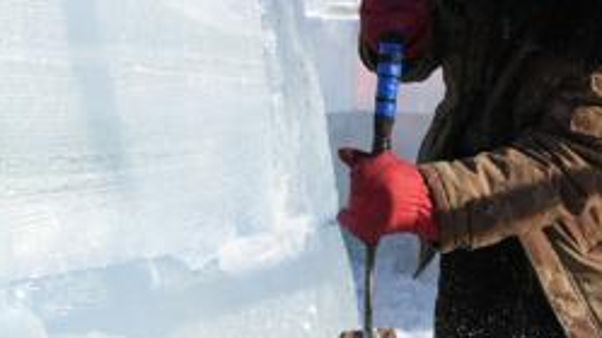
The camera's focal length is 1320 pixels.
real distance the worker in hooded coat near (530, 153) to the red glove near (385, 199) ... 0.32 meters.
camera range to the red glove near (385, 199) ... 2.33 meters.
